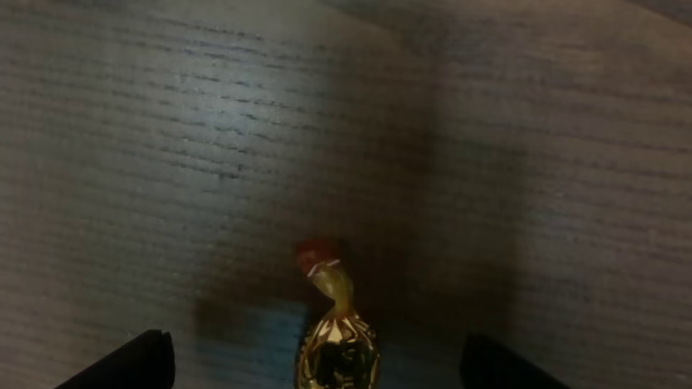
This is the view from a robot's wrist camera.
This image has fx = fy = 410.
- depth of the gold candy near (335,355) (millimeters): 98
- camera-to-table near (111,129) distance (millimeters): 100
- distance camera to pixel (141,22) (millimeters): 96
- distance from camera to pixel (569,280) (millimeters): 105
